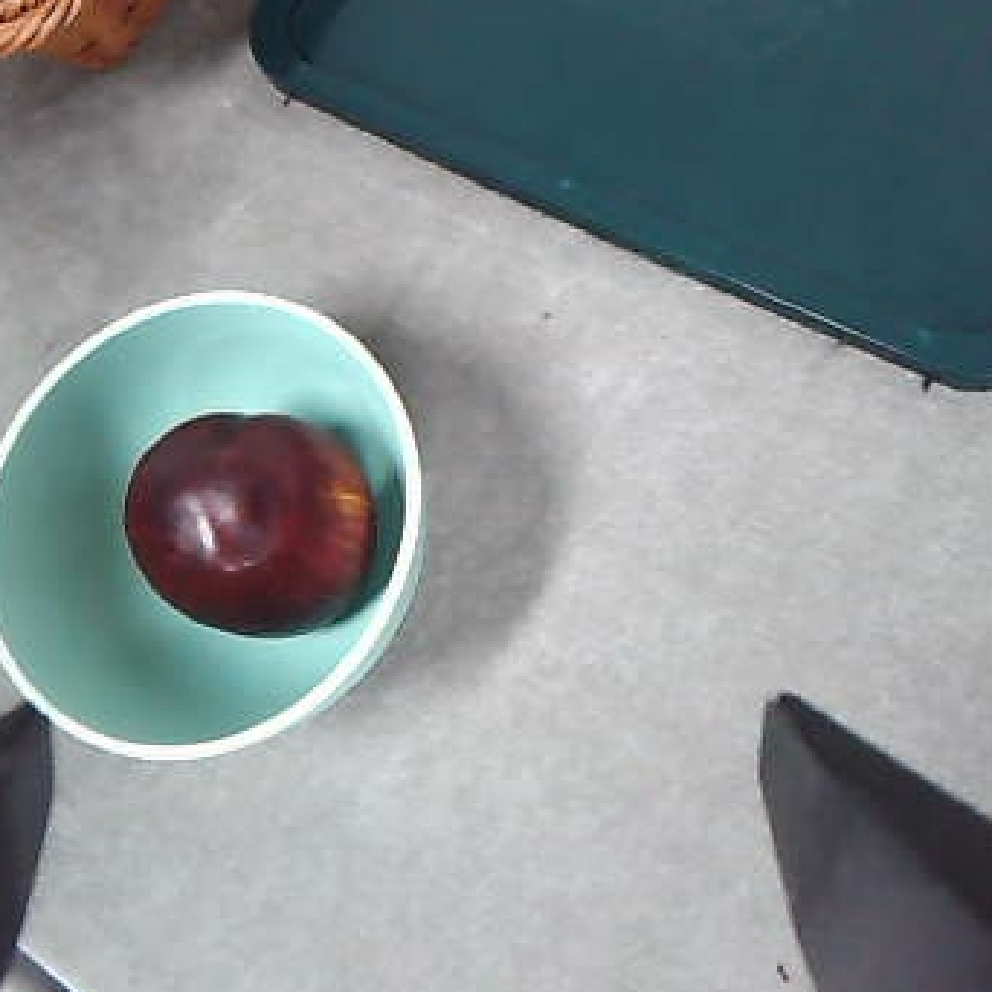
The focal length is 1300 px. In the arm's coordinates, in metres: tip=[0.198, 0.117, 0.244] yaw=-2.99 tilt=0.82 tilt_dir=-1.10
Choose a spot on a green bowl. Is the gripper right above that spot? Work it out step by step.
Green bowl: at (155, 685)
Spot straight below the gripper: (691, 890)
Offset right in the image ≈ -0.137 m
Offset up in the image ≈ 0.051 m
Image right, in the arm's axes = (cos(yaw), sin(yaw)) = (cos(-2.99), sin(-2.99)) = (-0.989, -0.151)
Image up, in the arm's axes = (-sin(yaw), cos(yaw)) = (0.151, -0.989)
Move = offset right × image right + offset up × image up = -0.137 × (-0.989, -0.151) + 0.051 × (0.151, -0.989) = (0.143, -0.030) m
New position = tip + move = (0.198, 0.117) + (0.143, -0.030) = (0.341, 0.087) m
Length of the move = √(0.143² + (-0.030)²) = 0.146 m
Lined up (within 0.02 m)? 0.146 ≥ 0.02, so no
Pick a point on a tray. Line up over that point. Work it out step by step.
Tray: at (862, 47)
Spot straight below the gripper: (691, 890)
Offset right in the image ≈ 0.066 m
Offset up in the image ≈ 0.224 m
Image right, in the arm's axes = (cos(yaw), sin(yaw)) = (cos(-2.99), sin(-2.99)) = (-0.989, -0.151)
Image up, in the arm's axes = (-sin(yaw), cos(yaw)) = (0.151, -0.989)
Move = offset right × image right + offset up × image up = 0.066 × (-0.989, -0.151) + 0.224 × (0.151, -0.989) = (-0.031, -0.232) m
New position = tip + move = (0.198, 0.117) + (-0.031, -0.232) = (0.167, -0.115) m
Length of the move = √((-0.031)² + (-0.232)²) = 0.234 m
Already lined up (within 0.02 m)? 0.234 ≥ 0.02, so no
